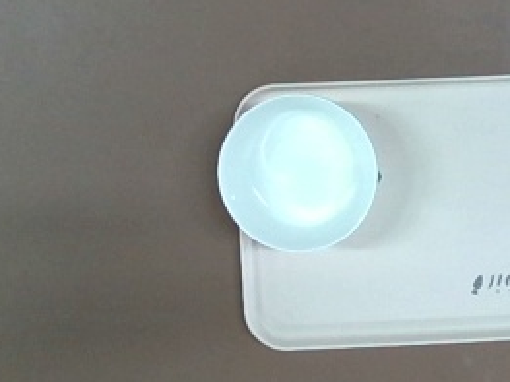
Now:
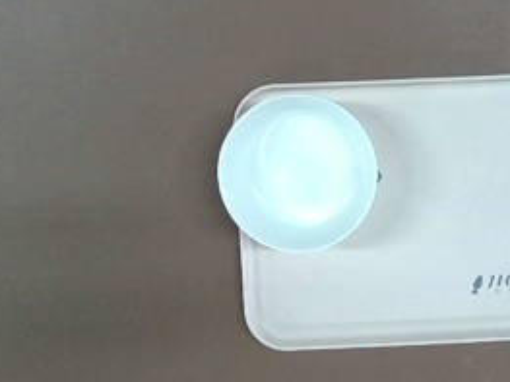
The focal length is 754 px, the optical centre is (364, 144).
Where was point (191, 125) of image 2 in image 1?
[191, 125]
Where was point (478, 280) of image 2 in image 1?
[478, 280]
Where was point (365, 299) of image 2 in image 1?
[365, 299]
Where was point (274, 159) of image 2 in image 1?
[274, 160]
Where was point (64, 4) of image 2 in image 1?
[65, 5]
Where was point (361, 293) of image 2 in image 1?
[361, 293]
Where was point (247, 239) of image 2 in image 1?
[247, 239]
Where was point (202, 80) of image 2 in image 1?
[202, 80]
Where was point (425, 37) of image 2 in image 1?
[425, 38]
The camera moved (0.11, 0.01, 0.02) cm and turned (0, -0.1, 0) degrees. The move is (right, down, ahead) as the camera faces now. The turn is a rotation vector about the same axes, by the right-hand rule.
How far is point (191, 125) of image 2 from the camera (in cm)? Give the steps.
Match in image 1: (191, 125)
Lens distortion: small
Without the rotation = (191, 125) rotated by (0, 0.1, 0) degrees = (192, 125)
Parallax in x = 192 − 191 = 1 px, too small to triangulate
Estimated depth ≈ 61.0 cm
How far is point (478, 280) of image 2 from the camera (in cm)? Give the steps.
Match in image 1: (478, 280)
Lens distortion: small
Without the rotation = (478, 280) rotated by (0, 0.1, 0) degrees = (479, 280)
Parallax in x = 479 − 478 = 1 px, too small to triangulate
Estimated depth ≈ 62.3 cm
